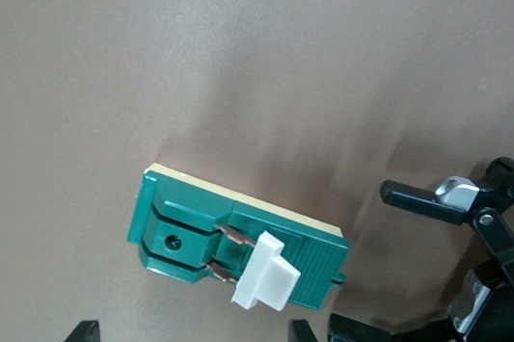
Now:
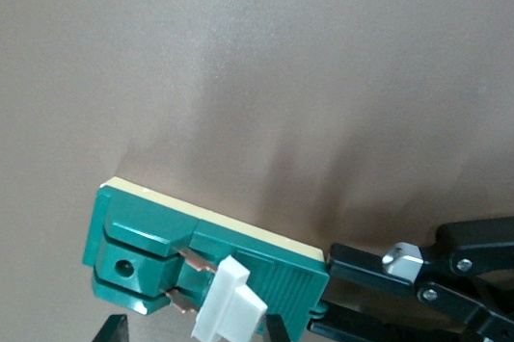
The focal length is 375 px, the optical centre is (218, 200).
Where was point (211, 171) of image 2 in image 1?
[243, 158]
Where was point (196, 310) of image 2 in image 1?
[235, 279]
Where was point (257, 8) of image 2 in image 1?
[287, 13]
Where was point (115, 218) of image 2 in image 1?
[165, 197]
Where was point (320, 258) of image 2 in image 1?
[340, 235]
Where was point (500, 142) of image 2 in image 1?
[497, 132]
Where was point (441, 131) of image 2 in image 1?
[446, 123]
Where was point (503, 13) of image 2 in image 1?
[501, 21]
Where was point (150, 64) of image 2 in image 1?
[190, 61]
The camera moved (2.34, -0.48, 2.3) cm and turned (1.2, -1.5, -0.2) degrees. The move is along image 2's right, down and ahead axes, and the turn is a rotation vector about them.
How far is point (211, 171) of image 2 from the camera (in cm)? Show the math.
Match in image 1: (243, 158)
Lens distortion: small
With the camera's turn undone = (243, 158) rotated by (-1.2, 1.5, 0.2) degrees = (253, 166)
Disparity in x = 253 - 211 = 42 px
Pixels from centre = 253 - 218 = 35 px
Depth = (focal length * move right - pixels from centre * move ahead) / disparity = (375 * 2.34 - 35 * 2.3) / 42 = (877.5 - 80.5) / 42 = 797 / 42 = 19.0 cm
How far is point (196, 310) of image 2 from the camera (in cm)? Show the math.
Match in image 1: (235, 279)
Lens distortion: small
With the camera's turn undone = (235, 279) rotated by (-1.2, 1.5, 0.2) degrees = (245, 287)
Disparity in x = 245 - 196 = 49 px
Pixels from centre = 245 - 218 = 27 px
Depth = (focal length * move right - pixels from centre * move ahead) / disparity = (375 * 2.34 - 27 * 2.3) / 49 = (877.5 - 62.1) / 49 = 815.4 / 49 = 16.6 cm
